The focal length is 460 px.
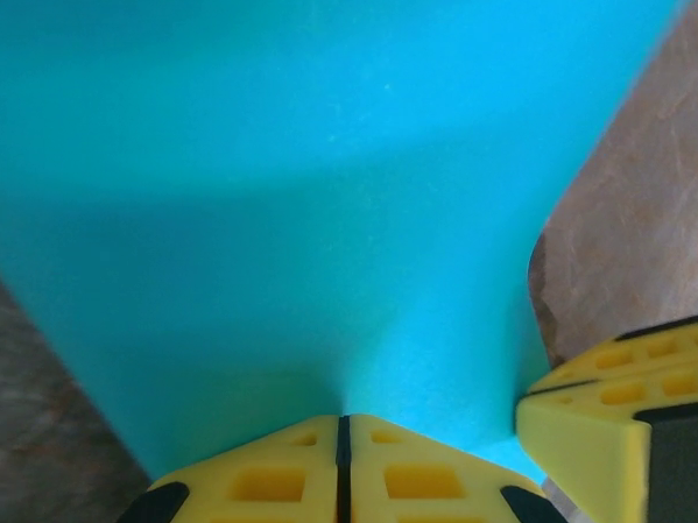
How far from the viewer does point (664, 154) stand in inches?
6.61

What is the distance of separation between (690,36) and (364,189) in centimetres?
15.5

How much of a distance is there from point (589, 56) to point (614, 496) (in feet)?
0.373

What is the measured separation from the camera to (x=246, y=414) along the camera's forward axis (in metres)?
0.080

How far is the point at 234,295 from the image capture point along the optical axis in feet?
0.246

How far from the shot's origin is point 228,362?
76 millimetres

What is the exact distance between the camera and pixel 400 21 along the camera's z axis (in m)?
0.086

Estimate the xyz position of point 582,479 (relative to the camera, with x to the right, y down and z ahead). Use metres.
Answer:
(0.058, 0.054, 0.114)

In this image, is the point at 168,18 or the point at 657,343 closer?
the point at 168,18

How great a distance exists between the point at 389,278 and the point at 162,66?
56 millimetres

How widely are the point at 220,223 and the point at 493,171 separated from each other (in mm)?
68

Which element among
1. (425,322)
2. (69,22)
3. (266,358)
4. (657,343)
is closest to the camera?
(69,22)

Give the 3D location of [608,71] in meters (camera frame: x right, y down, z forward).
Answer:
(0.076, -0.056, 0.136)

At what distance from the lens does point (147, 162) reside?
6.4 cm

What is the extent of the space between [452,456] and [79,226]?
0.064 m

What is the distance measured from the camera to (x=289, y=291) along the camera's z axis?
81mm

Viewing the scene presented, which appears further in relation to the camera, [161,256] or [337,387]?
[337,387]

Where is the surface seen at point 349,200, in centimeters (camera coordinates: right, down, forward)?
(0.0, -1.1, 8.6)

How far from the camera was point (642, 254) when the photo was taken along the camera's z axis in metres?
0.171

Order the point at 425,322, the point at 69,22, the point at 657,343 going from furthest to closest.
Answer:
1. the point at 657,343
2. the point at 425,322
3. the point at 69,22

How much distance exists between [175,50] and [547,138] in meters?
0.096

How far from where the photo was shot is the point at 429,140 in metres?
0.095

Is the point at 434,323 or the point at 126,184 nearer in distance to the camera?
the point at 126,184
